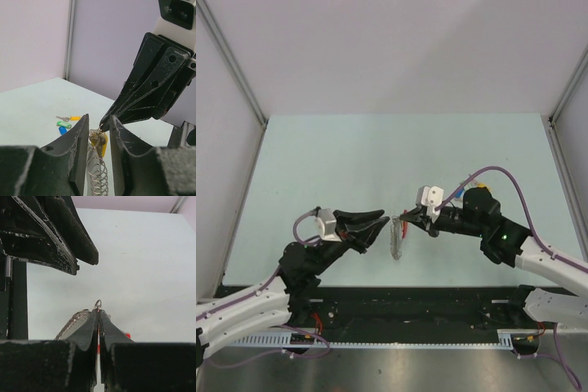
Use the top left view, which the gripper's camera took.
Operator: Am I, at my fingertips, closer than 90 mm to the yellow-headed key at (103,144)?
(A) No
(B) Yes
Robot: B
